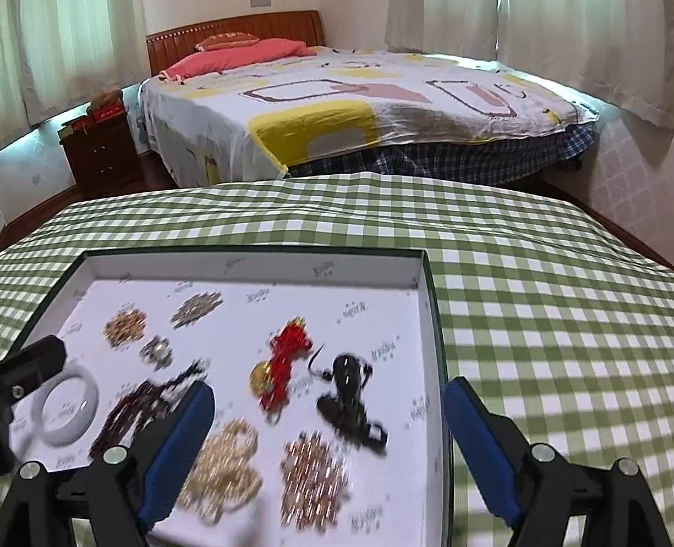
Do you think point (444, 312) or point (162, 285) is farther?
point (162, 285)

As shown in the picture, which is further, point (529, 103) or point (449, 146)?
point (529, 103)

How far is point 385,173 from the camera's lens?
1.892 feet

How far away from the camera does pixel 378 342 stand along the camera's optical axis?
0.225m

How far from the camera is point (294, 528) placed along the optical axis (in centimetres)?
13.3

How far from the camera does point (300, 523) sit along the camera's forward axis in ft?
0.442

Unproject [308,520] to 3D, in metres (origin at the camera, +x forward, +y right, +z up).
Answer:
(0.135, -0.013, -0.123)

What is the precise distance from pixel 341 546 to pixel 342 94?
26.18 inches

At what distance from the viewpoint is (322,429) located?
0.178m

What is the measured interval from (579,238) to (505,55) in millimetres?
1423

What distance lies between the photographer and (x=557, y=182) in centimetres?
135.1

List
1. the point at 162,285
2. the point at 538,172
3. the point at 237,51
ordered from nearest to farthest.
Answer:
1. the point at 162,285
2. the point at 538,172
3. the point at 237,51

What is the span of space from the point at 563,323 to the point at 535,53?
150.6 cm

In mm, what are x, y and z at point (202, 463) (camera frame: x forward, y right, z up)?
(155, -75, -105)

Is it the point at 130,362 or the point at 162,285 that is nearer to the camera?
the point at 130,362

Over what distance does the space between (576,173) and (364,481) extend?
1.659 m

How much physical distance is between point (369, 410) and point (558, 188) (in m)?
1.665

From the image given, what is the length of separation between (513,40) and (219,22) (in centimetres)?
193.9

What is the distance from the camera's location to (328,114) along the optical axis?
49.5 centimetres

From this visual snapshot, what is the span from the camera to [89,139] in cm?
150.7

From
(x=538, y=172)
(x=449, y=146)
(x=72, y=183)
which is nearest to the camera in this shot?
(x=449, y=146)

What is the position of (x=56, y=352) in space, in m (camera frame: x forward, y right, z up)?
(0.111, -0.128, -0.034)

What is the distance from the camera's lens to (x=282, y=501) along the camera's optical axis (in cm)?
14.4
